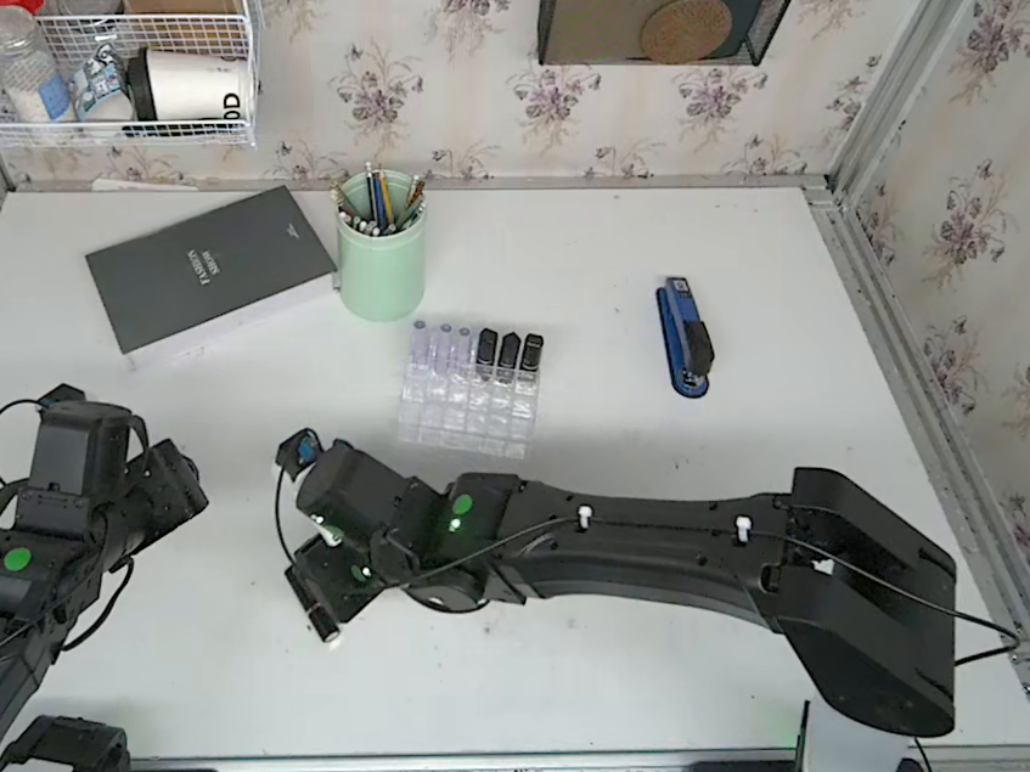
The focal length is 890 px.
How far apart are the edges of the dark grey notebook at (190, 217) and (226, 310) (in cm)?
14.8
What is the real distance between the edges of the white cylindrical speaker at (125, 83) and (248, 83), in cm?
12.6
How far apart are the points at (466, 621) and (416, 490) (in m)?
0.28
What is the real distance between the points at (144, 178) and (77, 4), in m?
0.34
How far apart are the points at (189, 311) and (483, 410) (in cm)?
36.2
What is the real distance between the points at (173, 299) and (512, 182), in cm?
50.6
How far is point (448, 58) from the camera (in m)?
1.14
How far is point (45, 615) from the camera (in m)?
0.52
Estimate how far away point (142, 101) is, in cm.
92.9
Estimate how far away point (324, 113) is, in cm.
119.6
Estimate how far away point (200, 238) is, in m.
1.13
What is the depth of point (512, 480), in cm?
59.9
